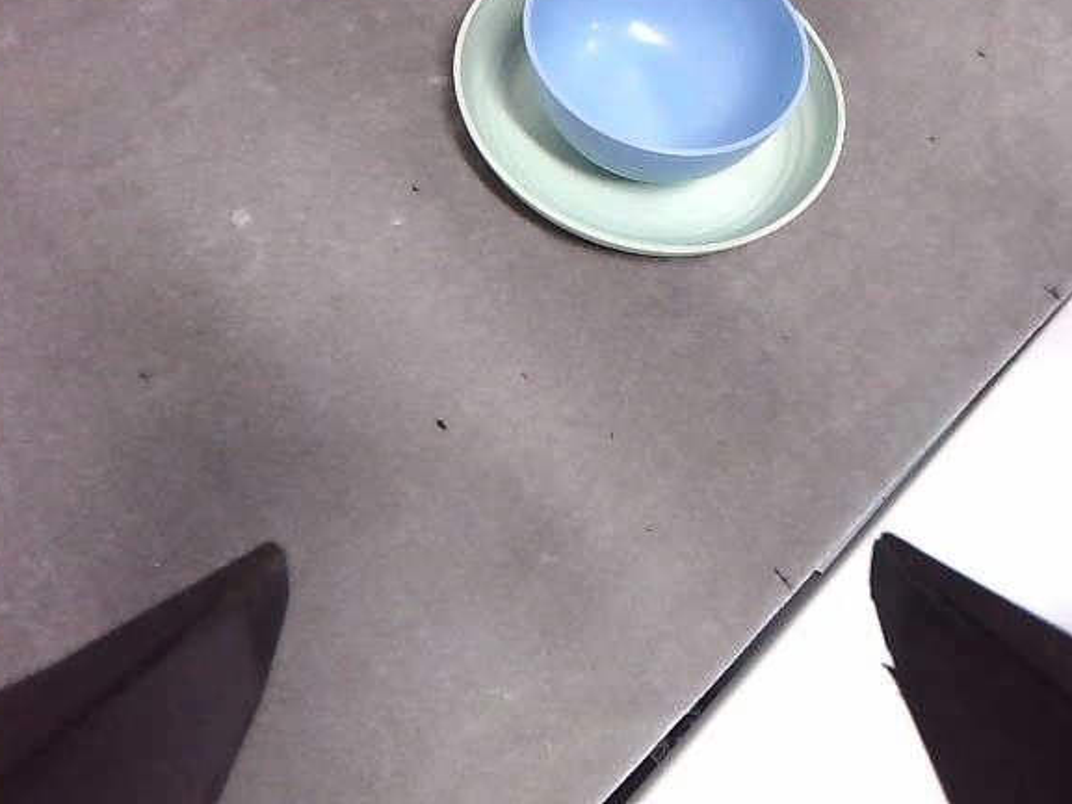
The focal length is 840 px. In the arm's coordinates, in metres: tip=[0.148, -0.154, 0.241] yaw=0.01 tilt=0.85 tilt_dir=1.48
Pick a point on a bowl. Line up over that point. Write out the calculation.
Bowl: at (666, 49)
Going straight down, the gripper lands at: (523, 713)
Error right in the image ≈ 0.065 m
Error up in the image ≈ 0.326 m
Image right, in the arm's axes = (cos(yaw), sin(yaw)) = (cos(0.01), sin(0.01)) = (1.000, 0.010)
Image up, in the arm's axes = (-sin(yaw), cos(yaw)) = (-0.010, 1.000)
Move = error right · image right + error up · image up = 0.065 · (1.000, 0.010) + 0.326 · (-0.010, 1.000) = (0.062, 0.327) m
Goal = tip + move = (0.148, -0.154) + (0.062, 0.327) = (0.210, 0.173) m
Length of the move = √(0.062² + 0.327²) = 0.333 m
Lined up already (within 0.02 m)? 0.333 ≥ 0.02, so no
